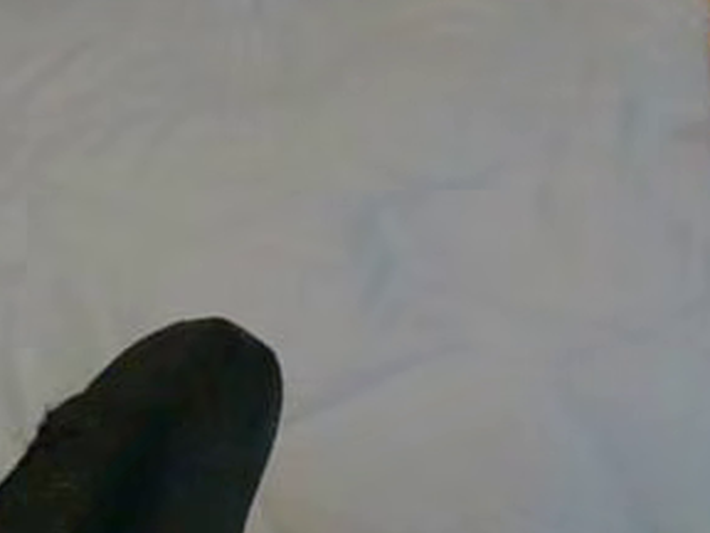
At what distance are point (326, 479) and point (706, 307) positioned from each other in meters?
0.147

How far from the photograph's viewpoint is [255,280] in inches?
15.93

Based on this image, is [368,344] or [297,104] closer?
[368,344]

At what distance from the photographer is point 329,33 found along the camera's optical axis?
1.852 feet

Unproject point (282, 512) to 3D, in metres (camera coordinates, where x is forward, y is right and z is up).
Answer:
(0.330, -0.023, -0.080)

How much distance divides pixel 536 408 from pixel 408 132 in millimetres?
182

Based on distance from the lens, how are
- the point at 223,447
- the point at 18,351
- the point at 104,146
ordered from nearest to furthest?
1. the point at 223,447
2. the point at 18,351
3. the point at 104,146

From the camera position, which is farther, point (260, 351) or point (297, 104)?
point (297, 104)

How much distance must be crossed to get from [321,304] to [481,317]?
62 mm

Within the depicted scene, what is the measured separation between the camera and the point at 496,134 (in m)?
0.458

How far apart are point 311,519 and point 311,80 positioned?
265 mm

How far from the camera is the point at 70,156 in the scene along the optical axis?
498 mm

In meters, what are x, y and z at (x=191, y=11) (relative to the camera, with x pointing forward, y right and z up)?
(0.612, -0.092, 0.147)

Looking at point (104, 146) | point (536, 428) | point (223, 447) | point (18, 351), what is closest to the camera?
point (223, 447)

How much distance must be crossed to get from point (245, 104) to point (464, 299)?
19.1 cm

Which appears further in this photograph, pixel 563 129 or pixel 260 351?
pixel 563 129

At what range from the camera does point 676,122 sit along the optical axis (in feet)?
1.444

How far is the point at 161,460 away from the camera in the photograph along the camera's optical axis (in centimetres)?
7.6

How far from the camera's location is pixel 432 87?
1.640ft

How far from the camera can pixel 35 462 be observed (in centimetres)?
7.6

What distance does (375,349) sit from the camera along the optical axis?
364 mm

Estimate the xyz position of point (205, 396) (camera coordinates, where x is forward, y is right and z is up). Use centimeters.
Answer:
(8.9, -1.2, -1.1)

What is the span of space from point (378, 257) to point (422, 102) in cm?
11.8
